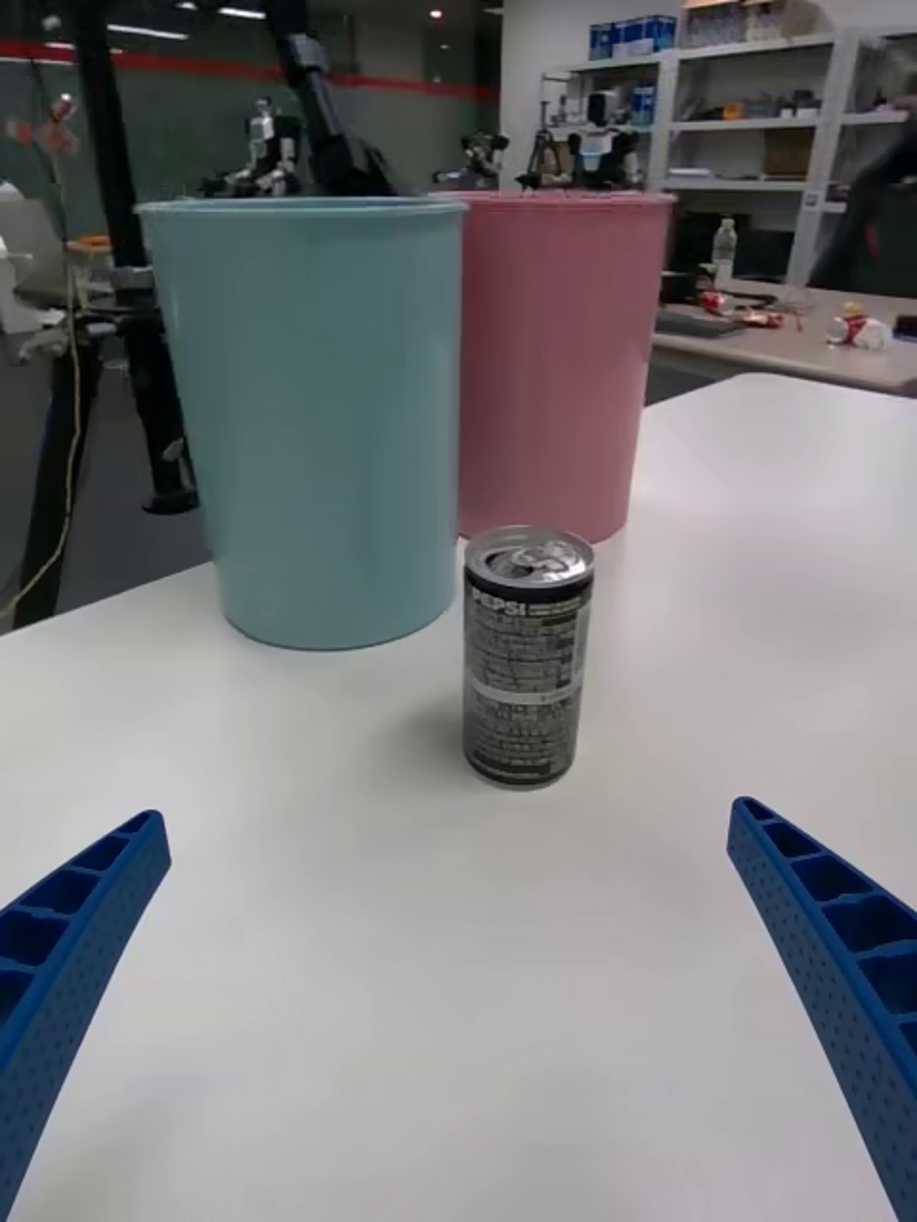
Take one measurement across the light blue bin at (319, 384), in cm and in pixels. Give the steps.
Actual size ≈ 14.0 cm
Edges: (188, 423), (457, 423)
Apparent size = 457 - 188 = 269 px
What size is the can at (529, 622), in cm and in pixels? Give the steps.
Actual size ≈ 11.2 cm
Edges: (529, 527), (529, 787)
Apparent size = 787 - 527 = 260 px
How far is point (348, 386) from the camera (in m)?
0.349
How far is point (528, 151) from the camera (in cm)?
736.2
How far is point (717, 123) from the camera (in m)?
6.178
